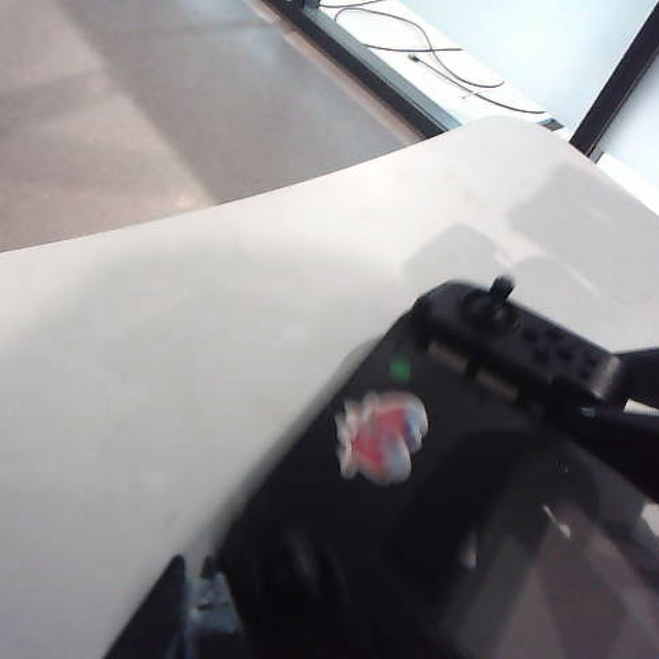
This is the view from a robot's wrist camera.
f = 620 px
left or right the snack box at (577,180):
Can't see any snack box
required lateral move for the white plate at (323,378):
Not in the image
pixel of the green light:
(400,368)
